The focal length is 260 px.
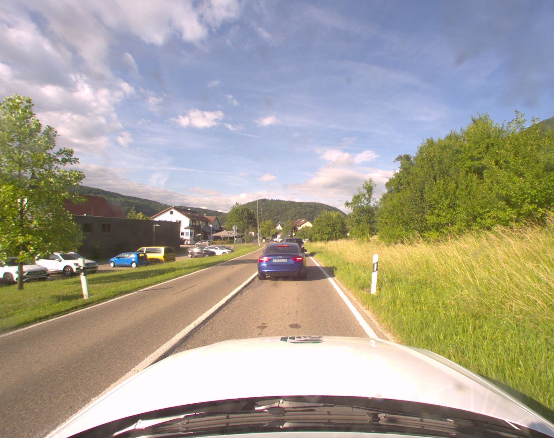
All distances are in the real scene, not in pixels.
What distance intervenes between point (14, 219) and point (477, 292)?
15.4m

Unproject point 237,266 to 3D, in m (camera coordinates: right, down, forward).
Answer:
(-2.12, 2.62, 14.52)

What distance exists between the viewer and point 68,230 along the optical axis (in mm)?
12635

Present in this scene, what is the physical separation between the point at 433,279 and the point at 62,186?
46.4 ft

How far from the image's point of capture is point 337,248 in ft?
76.7

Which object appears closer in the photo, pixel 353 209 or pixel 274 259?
pixel 274 259

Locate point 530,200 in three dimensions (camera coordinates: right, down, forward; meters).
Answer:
(7.76, -0.55, 7.38)

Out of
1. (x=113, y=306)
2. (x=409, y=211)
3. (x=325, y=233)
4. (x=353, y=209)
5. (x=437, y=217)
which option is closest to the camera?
(x=113, y=306)

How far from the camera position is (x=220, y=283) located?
9120 millimetres

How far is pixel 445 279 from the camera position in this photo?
19.5ft

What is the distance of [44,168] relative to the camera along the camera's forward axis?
459 inches

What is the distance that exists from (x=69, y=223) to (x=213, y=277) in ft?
26.1

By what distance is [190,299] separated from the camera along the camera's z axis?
22.1 feet

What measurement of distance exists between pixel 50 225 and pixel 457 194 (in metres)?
17.3

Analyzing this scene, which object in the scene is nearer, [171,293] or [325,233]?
[171,293]

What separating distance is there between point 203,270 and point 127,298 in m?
6.17

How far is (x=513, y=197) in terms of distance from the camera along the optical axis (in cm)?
698

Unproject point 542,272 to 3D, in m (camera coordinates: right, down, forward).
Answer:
(4.53, 0.90, 4.02)

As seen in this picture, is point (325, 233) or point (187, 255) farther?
point (325, 233)

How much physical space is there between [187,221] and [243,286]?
7119 centimetres

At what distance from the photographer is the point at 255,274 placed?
11.2m

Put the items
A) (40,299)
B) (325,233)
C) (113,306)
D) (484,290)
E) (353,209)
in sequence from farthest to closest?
(325,233) → (353,209) → (40,299) → (113,306) → (484,290)

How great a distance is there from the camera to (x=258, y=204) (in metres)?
54.8
